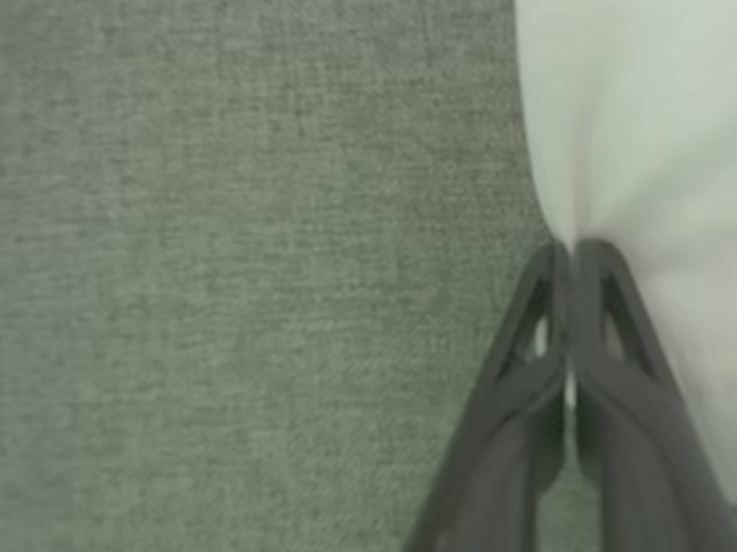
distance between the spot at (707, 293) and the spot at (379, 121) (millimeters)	53
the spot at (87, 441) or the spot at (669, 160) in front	spot at (669, 160)
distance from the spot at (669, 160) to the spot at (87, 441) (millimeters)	98
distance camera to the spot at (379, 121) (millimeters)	110
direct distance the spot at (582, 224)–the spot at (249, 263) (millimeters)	50
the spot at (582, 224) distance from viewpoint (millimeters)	101
